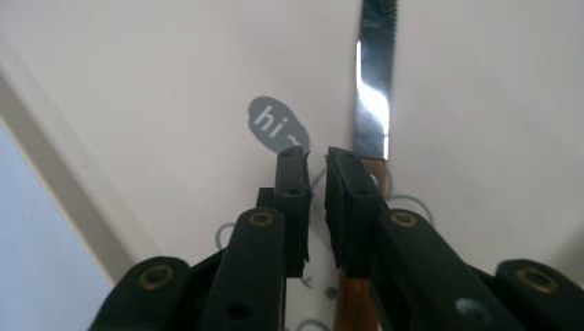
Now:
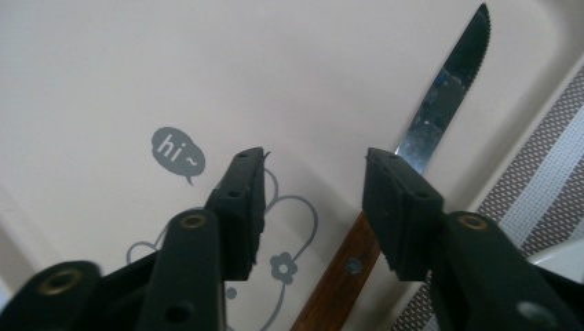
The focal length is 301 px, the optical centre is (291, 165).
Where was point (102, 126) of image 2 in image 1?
[191, 84]
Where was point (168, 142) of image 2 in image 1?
[267, 115]
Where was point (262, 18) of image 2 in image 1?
out of view
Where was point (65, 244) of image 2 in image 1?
[147, 214]
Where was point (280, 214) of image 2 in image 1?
hidden
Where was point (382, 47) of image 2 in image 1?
[531, 34]
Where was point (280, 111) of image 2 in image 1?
[401, 95]
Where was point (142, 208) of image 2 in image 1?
[235, 186]
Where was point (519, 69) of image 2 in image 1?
out of view
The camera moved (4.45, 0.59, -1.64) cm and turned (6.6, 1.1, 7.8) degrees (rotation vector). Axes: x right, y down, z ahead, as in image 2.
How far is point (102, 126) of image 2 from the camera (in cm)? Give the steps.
In image 1: (191, 84)
Lens distortion: small
Corrected for the turn = (191, 84) rotated by (-6.6, -1.1, -7.8) degrees = (179, 134)
Parallax in x = 179 − 102 = 77 px
Pixels from centre = 179 − 291 = -112 px
Depth = (focal length × move right − pixels from centre × move ahead) ÷ parallax = (301 × 4.45 − (-112) × (-1.64)) ÷ 77 = (1339.45 − 183.68) ÷ 77 = 1155.77 ÷ 77 = 15.0 cm
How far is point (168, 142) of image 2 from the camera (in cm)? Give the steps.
In image 1: (267, 115)
Lens distortion: small
Corrected for the turn = (267, 115) rotated by (-6.6, -1.1, -7.8) degrees = (257, 154)
Parallax in x = 257 − 168 = 89 px
Pixels from centre = 257 − 291 = -34 px
Depth = (focal length × move right − pixels from centre × move ahead) ÷ parallax = (301 × 4.45 − (-34) × (-1.64)) ÷ 89 = (1339.45 − 55.76) ÷ 89 = 1283.69 ÷ 89 = 14.4 cm
